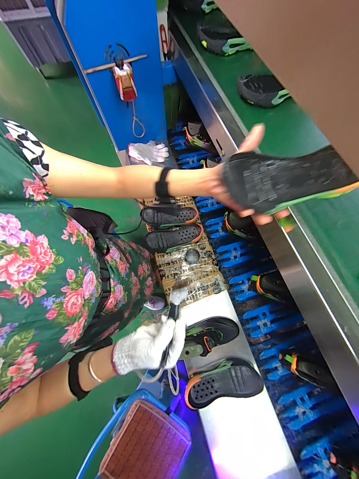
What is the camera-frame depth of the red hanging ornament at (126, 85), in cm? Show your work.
Edge pixels: (124, 63), (132, 101)
Physical span across the view ~ 14.2 cm
Span in the image = sqrt((132 - 124)**2 + (101 - 63)**2) = 39 px
Focal length ~ 170 px
Distance from the camera = focal length * physical span / span in the image = 170 * 14.2 / 39 = 61.9 cm
